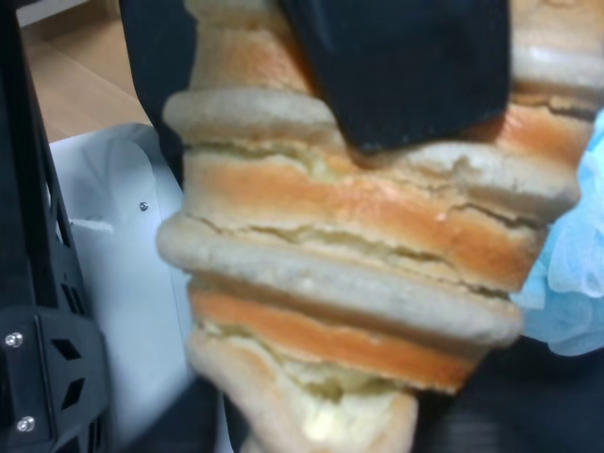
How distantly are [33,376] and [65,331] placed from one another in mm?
75

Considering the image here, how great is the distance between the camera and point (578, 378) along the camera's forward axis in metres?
0.316

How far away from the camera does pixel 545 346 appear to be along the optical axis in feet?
1.054

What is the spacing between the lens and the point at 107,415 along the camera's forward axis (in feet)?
1.744

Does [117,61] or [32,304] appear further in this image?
[117,61]

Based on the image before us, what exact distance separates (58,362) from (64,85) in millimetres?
908

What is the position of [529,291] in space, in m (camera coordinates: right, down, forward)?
(0.099, 0.027, 0.248)

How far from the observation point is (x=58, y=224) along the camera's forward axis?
50.2 centimetres

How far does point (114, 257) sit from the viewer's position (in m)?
0.553

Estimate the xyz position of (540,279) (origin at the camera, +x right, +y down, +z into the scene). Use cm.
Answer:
(10.3, 2.1, 24.5)

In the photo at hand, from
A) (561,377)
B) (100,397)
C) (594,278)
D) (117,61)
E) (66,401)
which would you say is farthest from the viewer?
(117,61)

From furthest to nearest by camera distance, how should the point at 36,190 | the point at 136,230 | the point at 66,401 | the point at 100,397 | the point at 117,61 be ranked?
the point at 117,61, the point at 136,230, the point at 100,397, the point at 36,190, the point at 66,401

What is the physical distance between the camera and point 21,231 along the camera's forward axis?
0.397 meters

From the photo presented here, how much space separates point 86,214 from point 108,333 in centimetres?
11.8

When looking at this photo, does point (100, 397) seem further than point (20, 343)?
Yes

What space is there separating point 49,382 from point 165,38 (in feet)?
0.720

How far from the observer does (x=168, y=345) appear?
1.759 feet

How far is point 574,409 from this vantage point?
0.315 metres

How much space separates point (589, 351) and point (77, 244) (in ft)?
1.496

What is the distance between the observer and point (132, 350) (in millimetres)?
540

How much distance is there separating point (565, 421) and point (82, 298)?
0.414 metres

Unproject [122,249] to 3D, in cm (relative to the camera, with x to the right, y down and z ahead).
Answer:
(-17.2, 1.9, 55.2)

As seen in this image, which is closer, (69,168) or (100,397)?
(100,397)
